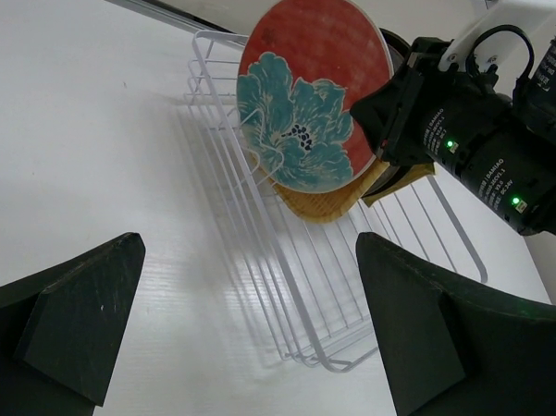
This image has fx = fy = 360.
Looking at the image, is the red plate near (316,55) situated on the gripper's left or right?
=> right
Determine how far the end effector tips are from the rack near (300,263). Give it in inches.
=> about 13.6 inches
